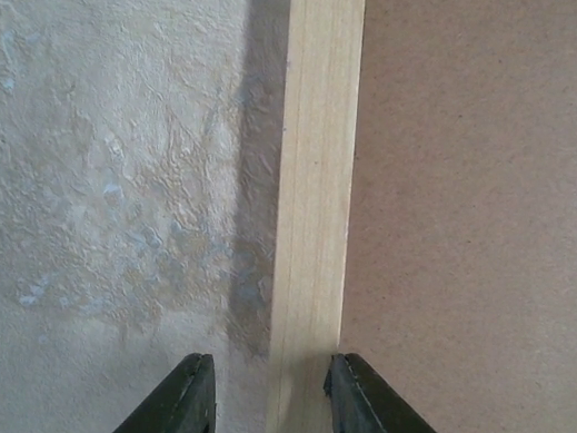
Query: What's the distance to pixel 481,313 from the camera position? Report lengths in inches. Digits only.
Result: 4.0
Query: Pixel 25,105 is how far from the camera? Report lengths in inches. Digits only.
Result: 4.2
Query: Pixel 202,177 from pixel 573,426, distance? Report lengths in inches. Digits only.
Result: 4.1
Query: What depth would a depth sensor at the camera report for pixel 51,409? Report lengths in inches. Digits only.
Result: 4.4
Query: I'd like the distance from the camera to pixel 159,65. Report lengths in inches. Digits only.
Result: 4.1
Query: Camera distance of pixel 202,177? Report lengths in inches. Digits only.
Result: 4.2
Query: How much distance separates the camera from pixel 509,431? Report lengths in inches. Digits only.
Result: 4.0
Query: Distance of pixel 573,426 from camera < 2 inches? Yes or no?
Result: no
